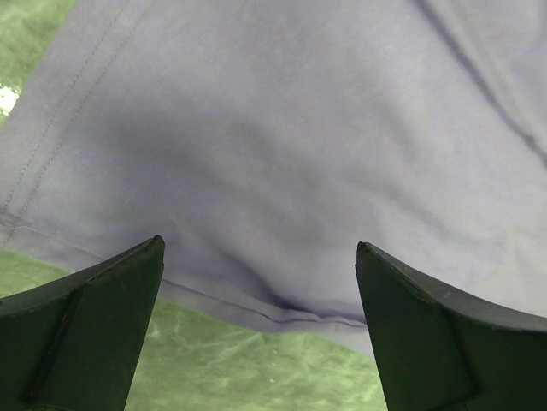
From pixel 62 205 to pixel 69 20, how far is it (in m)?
0.077

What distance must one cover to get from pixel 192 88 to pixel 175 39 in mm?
21

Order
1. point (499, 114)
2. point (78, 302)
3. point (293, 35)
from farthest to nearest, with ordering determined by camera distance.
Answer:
1. point (499, 114)
2. point (293, 35)
3. point (78, 302)

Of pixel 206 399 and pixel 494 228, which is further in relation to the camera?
pixel 494 228

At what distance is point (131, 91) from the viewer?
0.472ft

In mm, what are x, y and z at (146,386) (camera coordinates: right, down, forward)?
(-77, 110, 203)

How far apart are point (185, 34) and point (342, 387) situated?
26.3 centimetres

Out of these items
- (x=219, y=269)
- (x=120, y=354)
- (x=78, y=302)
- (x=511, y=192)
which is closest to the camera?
(x=78, y=302)

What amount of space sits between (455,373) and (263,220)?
128 mm

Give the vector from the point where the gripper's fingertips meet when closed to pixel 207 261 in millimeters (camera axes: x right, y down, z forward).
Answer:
(-30, 12, 36)

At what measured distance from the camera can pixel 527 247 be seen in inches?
10.60

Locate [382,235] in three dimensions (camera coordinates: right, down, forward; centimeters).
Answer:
(7.2, 1.8, 21.7)

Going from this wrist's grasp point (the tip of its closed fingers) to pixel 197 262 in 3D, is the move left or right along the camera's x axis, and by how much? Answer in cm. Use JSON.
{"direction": "left", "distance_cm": 3.5}

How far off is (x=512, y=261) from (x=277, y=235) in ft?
0.686

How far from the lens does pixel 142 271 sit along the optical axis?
0.125 m

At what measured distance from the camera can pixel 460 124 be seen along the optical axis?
20.5cm

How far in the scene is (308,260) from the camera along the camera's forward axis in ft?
0.676

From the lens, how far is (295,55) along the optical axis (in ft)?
0.524

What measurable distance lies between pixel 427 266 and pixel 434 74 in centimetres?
13.1

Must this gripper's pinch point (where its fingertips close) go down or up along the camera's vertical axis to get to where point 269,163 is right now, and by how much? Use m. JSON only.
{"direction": "up", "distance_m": 0.041}

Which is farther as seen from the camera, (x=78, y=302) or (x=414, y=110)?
(x=414, y=110)

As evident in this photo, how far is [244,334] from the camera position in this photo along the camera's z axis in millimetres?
212

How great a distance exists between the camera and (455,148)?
210 millimetres

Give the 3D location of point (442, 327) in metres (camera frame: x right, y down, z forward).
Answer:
(0.038, 0.027, 0.073)

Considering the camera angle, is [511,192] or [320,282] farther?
[511,192]

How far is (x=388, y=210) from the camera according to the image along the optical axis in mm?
211

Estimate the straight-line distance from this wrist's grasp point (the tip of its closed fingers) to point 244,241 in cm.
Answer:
4.0
